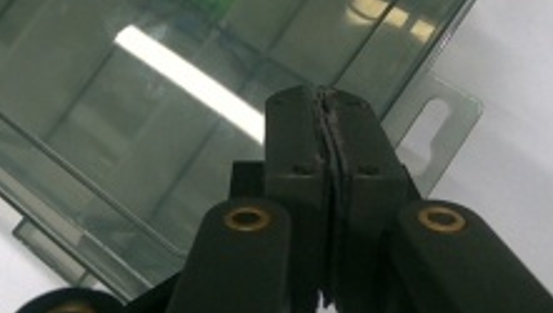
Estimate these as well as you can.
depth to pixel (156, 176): 18.2 cm
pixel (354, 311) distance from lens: 8.7 cm
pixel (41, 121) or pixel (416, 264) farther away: pixel (41, 121)
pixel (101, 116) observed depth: 18.7 cm
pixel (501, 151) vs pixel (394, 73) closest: pixel (394, 73)
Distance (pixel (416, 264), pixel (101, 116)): 14.5 cm
